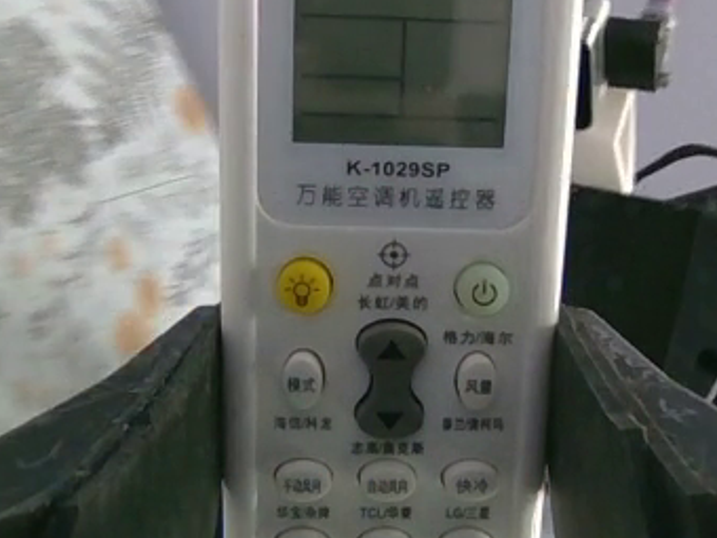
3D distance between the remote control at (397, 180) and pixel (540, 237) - 2.2 centimetres.
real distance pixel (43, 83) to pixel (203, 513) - 47.4 centimetres.
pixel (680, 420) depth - 9.5 centimetres.
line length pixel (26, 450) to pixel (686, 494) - 6.1 centimetres.
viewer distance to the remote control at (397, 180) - 12.3 centimetres.
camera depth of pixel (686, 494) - 7.8 centimetres.
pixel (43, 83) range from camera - 54.4 centimetres.
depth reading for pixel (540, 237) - 12.6 centimetres.
